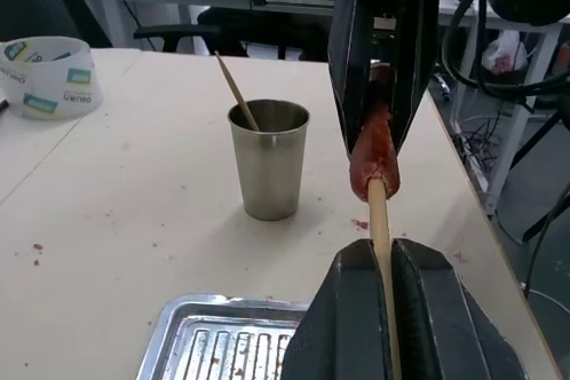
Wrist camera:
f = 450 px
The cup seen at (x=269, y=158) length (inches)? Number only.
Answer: 4.0
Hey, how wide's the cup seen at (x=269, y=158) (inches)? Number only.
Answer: 2.0
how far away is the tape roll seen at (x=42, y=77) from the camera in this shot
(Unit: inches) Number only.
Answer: 19.4
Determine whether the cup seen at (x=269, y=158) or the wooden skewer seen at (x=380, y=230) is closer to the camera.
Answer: wooden skewer
